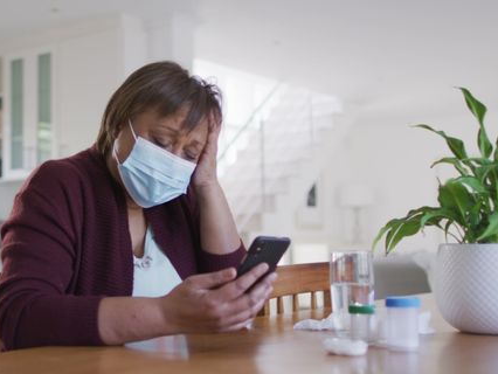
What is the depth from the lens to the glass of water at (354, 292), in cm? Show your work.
Opposite edges: (344, 251), (348, 329)
Real size across the line of sight ≈ 13.5 cm
Apparent size = √((348 − 344)² + (329 − 251)²) = 78 px
Focal length ≈ 780 px
Depth = focal length × real size ÷ apparent size = 780 × 13.5 ÷ 78 = 135.0 cm
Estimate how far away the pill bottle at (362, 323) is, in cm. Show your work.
Opposite edges: (367, 304), (367, 342)
Real size across the line of sight ≈ 5.9 cm
Apparent size = 342 − 304 = 38 px
Depth = focal length × real size ÷ apparent size = 780 × 5.9 ÷ 38 = 121.1 cm
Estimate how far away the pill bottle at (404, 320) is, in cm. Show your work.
Opposite edges: (402, 296), (402, 350)
Real size across the line of sight ≈ 8.1 cm
Apparent size = 350 − 296 = 54 px
Depth = focal length × real size ÷ apparent size = 780 × 8.1 ÷ 54 = 117.0 cm
